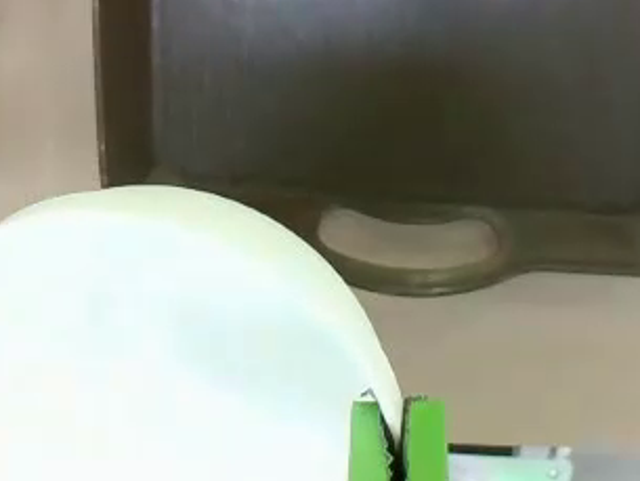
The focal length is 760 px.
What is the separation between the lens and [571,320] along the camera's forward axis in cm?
37.7

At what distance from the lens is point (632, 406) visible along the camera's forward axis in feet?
1.289

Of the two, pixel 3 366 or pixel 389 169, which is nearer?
pixel 3 366

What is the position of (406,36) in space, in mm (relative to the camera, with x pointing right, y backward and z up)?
(37, -330, 91)

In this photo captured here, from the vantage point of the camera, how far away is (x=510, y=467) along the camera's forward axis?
55.6 centimetres

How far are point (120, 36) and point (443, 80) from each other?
14.7 centimetres

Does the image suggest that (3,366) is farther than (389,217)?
No

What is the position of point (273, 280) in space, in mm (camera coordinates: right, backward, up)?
(-9, -147, -8)

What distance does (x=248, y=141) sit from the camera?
358mm

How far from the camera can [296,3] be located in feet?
1.080

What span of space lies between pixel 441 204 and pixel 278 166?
0.080m

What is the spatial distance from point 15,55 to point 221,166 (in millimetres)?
121

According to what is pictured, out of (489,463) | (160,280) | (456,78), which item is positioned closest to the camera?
(160,280)

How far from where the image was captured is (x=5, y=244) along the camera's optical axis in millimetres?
149

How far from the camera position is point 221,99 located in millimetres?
351

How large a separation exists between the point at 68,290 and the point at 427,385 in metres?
0.276

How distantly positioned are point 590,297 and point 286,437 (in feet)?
0.811

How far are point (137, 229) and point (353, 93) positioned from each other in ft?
0.695

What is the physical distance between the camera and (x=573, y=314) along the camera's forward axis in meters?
0.375

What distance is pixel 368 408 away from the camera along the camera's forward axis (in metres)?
0.142

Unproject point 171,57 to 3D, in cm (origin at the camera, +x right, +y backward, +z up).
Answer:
(-7.1, -34.6, 8.5)

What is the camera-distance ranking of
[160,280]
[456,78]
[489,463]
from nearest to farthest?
[160,280], [456,78], [489,463]

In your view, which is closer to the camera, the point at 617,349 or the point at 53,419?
the point at 53,419
